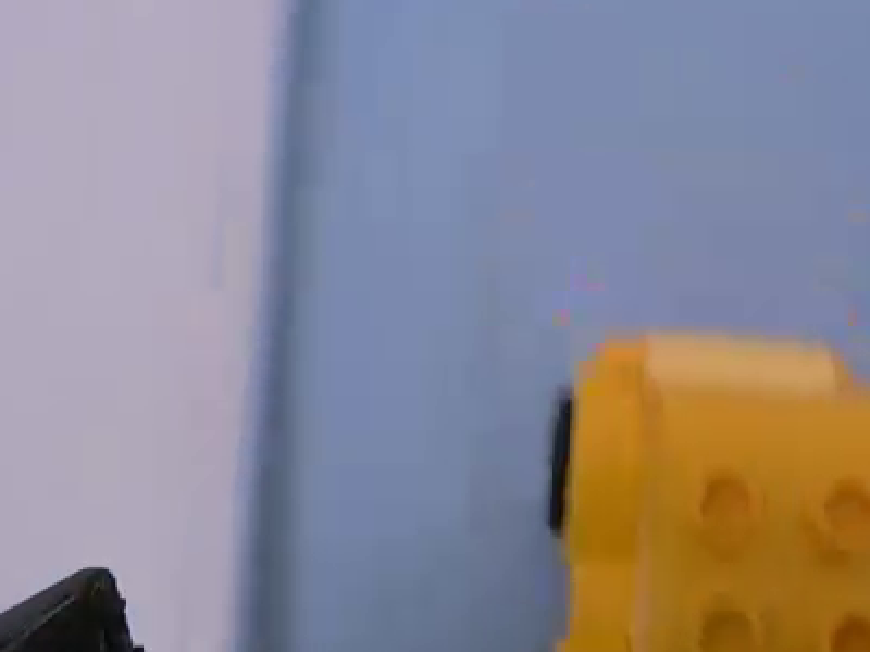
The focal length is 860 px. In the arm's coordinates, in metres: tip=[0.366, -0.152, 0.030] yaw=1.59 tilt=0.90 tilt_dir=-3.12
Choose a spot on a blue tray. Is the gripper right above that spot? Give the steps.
Blue tray: at (470, 72)
Spot straight below the gripper: (547, 641)
Offset right in the image ≈ -0.018 m
Offset up in the image ≈ 0.131 m
Image right, in the arm's axes = (cos(yaw), sin(yaw)) = (cos(1.59), sin(1.59)) = (-0.019, 1.000)
Image up, in the arm's axes = (-sin(yaw), cos(yaw)) = (-1.000, -0.019)
Move = offset right · image right + offset up · image up = -0.018 · (-0.019, 1.000) + 0.131 · (-1.000, -0.019) = (-0.131, -0.020) m
New position = tip + move = (0.366, -0.152) + (-0.131, -0.020) = (0.235, -0.172) m
Distance to move = √((-0.131)² + (-0.020)²) = 0.133 m
Lined up (within 0.02 m)? 0.133 ≥ 0.02, so no
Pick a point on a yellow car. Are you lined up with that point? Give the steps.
Yellow car: at (777, 607)
Spot straight below the gripper: (547, 641)
Offset right in the image ≈ 0.027 m
Offset up in the image ≈ 0.001 m
Image right, in the arm's axes = (cos(yaw), sin(yaw)) = (cos(1.59), sin(1.59)) = (-0.019, 1.000)
Image up, in the arm's axes = (-sin(yaw), cos(yaw)) = (-1.000, -0.019)
Move = offset right · image right + offset up · image up = 0.027 · (-0.019, 1.000) + 0.001 · (-1.000, -0.019) = (-0.002, 0.027) m
New position = tip + move = (0.366, -0.152) + (-0.002, 0.027) = (0.364, -0.125) m
Distance to move = √((-0.002)² + 0.027²) = 0.027 m
Lined up (within 0.02 m)? 0.027 ≥ 0.02, so no
